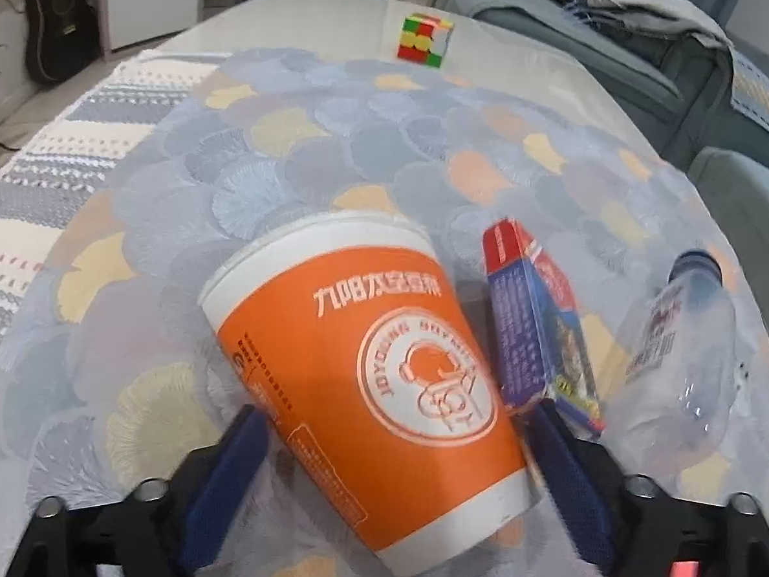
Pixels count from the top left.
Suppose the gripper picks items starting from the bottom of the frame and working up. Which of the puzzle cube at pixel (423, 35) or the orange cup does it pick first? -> The orange cup.
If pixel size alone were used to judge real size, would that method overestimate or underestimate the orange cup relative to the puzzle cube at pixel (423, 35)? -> Overestimate.
